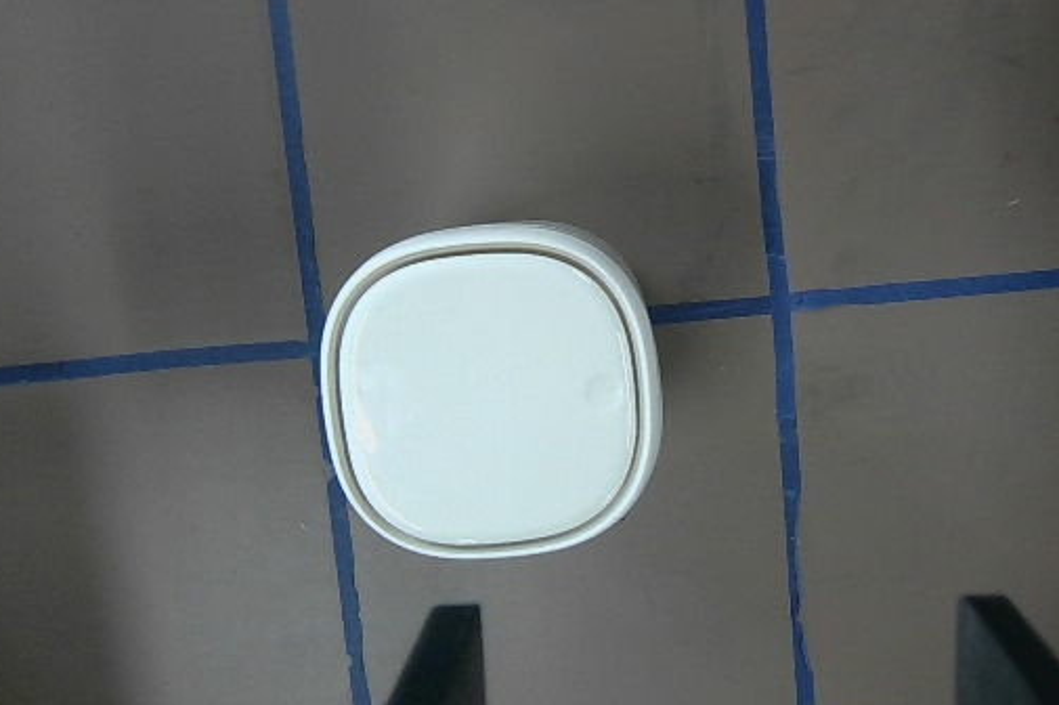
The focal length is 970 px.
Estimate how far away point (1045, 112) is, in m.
0.502
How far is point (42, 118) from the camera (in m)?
0.495
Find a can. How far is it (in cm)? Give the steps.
Pixel: (489, 391)
Opposite edges: (323, 413), (658, 371)
Span in the image = sqrt((658 - 323)^2 + (413 - 371)^2) = 338 px
Real span ≈ 13.5 cm
Distance = focal length * real span / span in the image = 970 * 13.5 / 338 = 38.7 cm
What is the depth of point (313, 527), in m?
0.525
